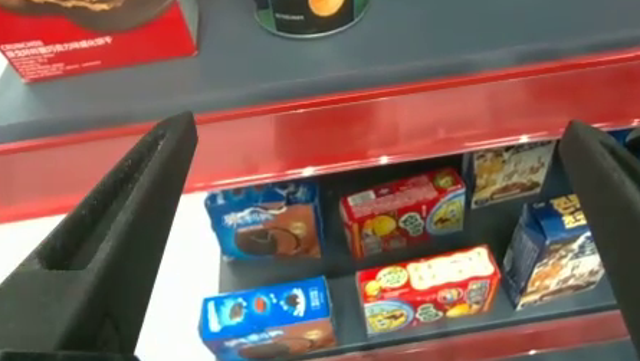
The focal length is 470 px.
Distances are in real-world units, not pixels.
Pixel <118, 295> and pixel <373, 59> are 17.2 centimetres apart.
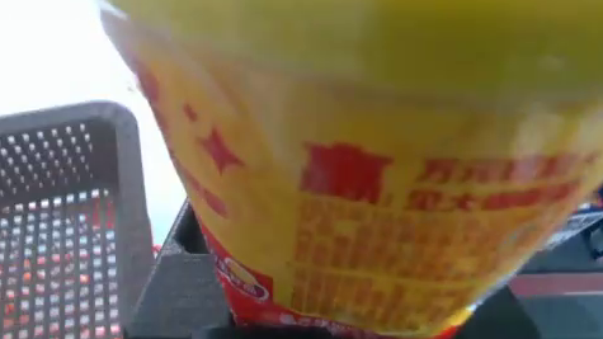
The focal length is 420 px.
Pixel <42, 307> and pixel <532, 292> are 63.0 centimetres apart.
